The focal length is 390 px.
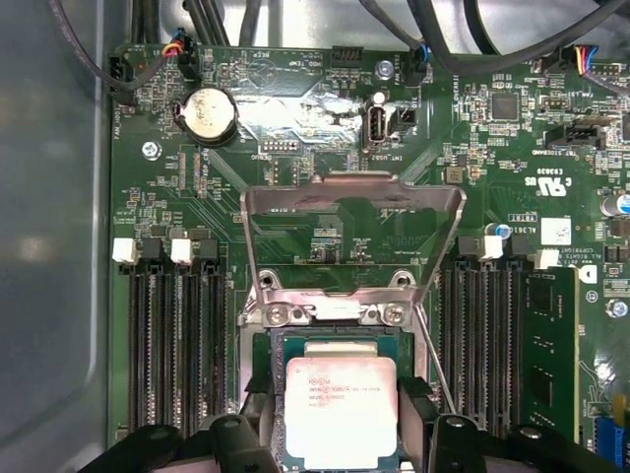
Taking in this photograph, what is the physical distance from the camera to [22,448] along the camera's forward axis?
0.362 feet

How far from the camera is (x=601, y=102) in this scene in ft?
0.548

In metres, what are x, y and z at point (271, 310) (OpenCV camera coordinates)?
(-0.017, 0.027, 0.153)

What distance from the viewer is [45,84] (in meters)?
0.118

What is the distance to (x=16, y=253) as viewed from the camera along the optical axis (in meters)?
0.107

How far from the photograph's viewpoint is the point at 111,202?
0.156 metres

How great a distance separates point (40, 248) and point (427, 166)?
0.143 metres

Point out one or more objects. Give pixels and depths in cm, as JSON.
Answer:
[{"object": "cpu", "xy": [342, 410], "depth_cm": 14.8}, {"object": "green stick", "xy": [551, 345], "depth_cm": 14.1}]

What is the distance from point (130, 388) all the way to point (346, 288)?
0.312 ft

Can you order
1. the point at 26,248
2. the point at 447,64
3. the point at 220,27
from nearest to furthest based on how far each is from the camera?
1. the point at 26,248
2. the point at 447,64
3. the point at 220,27

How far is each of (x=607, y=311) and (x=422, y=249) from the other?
0.085 m

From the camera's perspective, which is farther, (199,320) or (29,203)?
(199,320)

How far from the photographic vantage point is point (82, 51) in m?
0.125

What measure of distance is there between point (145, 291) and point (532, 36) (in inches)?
8.12

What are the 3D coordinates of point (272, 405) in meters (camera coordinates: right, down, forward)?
(-0.016, 0.061, 0.143)

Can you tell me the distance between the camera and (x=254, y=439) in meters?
0.093

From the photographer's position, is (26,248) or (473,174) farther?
(473,174)

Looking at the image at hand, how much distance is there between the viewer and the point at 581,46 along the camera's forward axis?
0.489 feet
